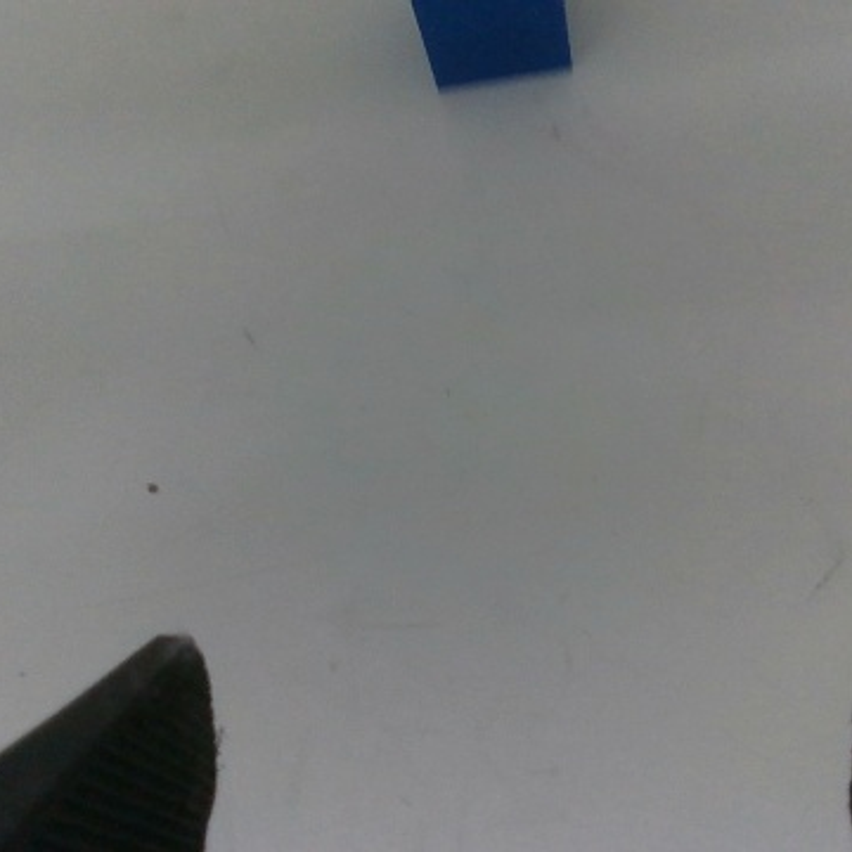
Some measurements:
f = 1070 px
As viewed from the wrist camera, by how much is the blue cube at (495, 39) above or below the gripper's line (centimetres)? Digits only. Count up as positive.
7.1
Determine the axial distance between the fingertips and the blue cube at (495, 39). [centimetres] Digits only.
30.9
